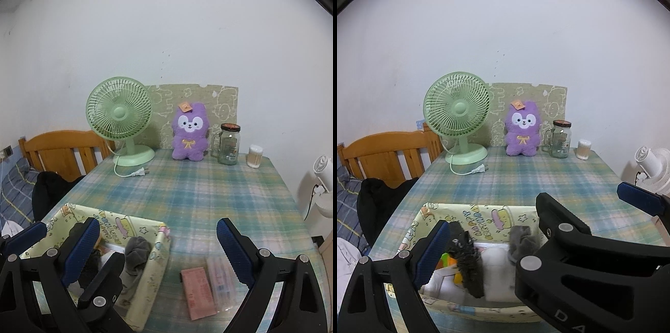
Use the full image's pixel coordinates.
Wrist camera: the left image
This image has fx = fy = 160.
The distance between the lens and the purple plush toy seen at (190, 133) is 55.6 centimeters.
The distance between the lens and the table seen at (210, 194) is 41.6 centimeters.
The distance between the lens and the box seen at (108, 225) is 24.1 centimeters.
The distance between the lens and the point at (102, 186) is 47.6 centimeters.
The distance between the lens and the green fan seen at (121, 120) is 46.2 centimeters.
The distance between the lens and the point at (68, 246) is 6.7 centimeters.
